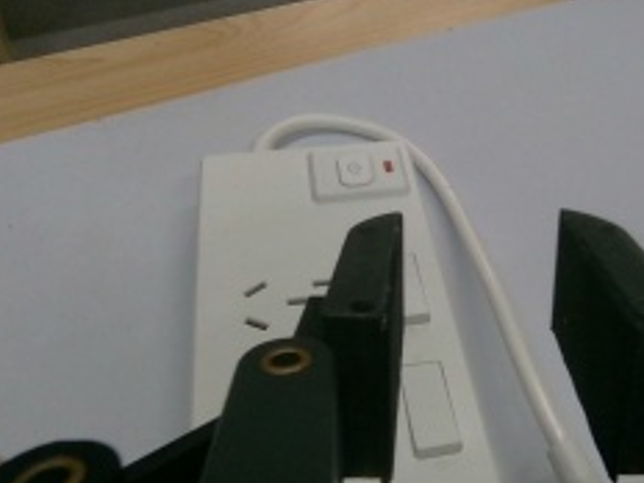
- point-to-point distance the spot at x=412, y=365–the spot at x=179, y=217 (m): 0.13
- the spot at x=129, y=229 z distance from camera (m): 0.27
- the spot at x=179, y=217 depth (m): 0.27
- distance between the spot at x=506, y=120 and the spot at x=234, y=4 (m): 1.39
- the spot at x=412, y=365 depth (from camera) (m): 0.19
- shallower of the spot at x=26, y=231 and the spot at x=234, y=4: spot at x=26, y=231
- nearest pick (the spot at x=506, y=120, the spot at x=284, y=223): spot at x=284, y=223
